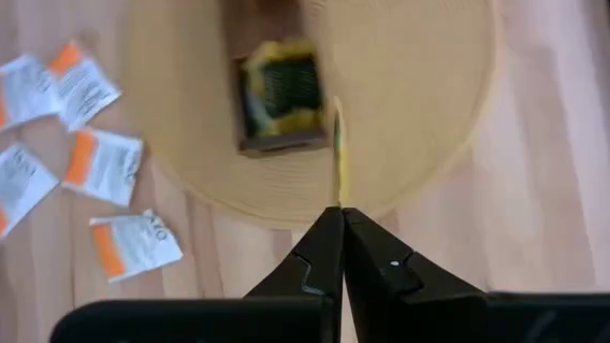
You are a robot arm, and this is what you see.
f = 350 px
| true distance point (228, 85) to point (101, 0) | 7 inches. |
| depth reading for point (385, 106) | 13 inches. |
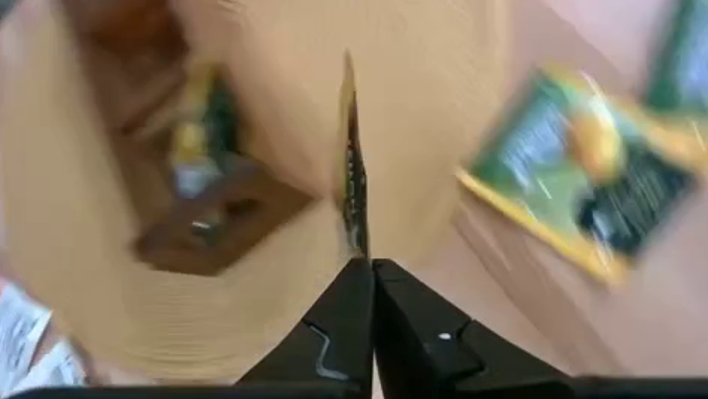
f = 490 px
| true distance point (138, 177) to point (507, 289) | 7 inches. |
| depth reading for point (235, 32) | 12 inches. |
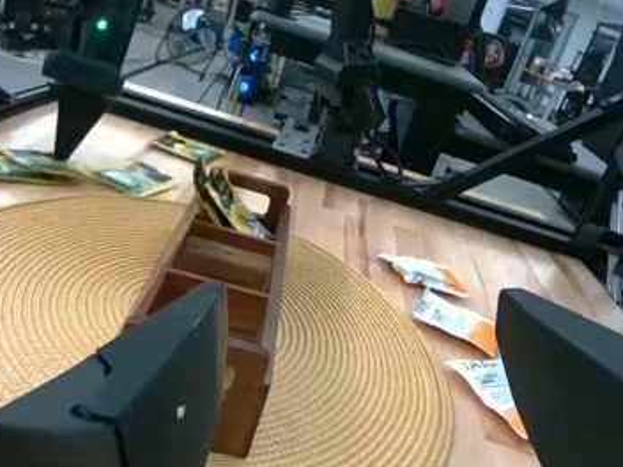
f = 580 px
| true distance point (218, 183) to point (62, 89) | 7 inches. |
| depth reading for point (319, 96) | 29 inches. |
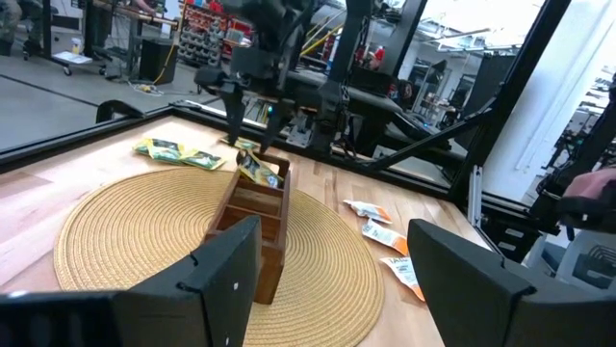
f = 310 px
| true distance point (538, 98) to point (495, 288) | 121 inches. |
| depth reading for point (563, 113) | 95 inches. |
